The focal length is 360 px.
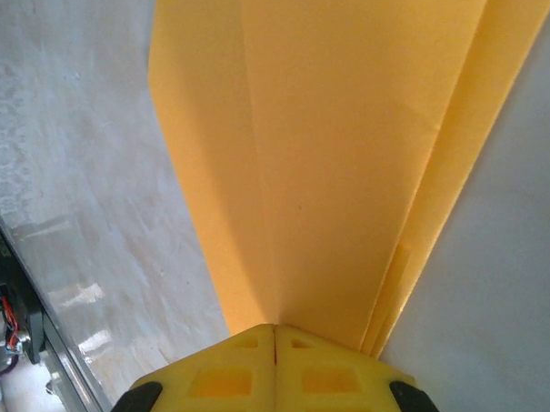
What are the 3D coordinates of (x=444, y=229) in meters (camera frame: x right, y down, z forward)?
(0.029, 0.004, 0.061)

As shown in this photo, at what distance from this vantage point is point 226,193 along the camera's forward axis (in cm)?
9.9

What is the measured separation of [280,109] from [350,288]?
4.2cm

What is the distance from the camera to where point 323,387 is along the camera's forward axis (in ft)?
0.233

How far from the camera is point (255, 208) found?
9.2cm

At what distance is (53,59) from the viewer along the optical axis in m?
0.171

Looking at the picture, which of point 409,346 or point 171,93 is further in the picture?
point 171,93

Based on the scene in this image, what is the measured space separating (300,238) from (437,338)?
0.035 metres

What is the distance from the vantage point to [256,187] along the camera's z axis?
3.57 inches

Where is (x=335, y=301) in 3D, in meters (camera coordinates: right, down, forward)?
(0.013, 0.021, 0.080)

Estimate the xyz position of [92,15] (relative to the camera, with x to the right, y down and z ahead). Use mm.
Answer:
(-70, -73, 135)

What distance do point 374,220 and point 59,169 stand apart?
0.185 meters

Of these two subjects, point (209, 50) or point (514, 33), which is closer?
point (514, 33)

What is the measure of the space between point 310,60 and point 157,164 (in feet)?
0.228

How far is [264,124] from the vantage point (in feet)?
0.279

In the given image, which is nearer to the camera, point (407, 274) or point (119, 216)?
point (407, 274)

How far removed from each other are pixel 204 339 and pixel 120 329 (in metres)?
0.075

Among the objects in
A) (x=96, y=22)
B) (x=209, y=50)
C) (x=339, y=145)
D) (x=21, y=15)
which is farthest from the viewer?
(x=21, y=15)

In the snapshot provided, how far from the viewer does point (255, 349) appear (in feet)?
0.250

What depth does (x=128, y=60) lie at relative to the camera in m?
0.123

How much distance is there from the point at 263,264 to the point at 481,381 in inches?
2.09

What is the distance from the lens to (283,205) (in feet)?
0.281

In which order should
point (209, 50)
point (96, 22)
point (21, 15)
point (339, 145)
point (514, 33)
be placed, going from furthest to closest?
point (21, 15)
point (96, 22)
point (209, 50)
point (339, 145)
point (514, 33)
